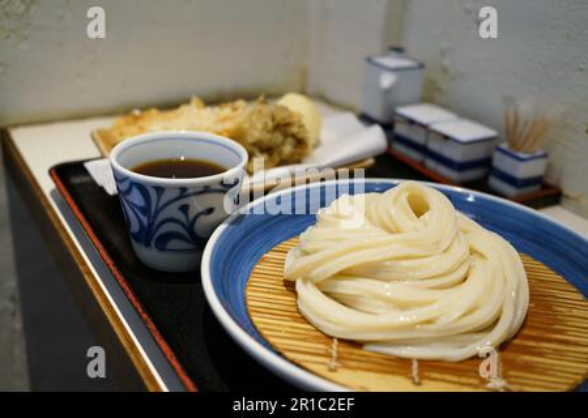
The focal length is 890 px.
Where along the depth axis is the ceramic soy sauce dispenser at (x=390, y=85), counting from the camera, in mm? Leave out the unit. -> 897
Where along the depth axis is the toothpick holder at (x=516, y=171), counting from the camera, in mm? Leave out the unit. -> 794
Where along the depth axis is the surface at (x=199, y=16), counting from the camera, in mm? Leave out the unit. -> 966
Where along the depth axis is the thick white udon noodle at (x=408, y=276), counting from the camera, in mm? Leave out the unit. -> 619
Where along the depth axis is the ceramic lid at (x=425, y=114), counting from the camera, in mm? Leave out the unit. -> 874
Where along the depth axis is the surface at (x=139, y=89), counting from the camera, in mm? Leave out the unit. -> 970
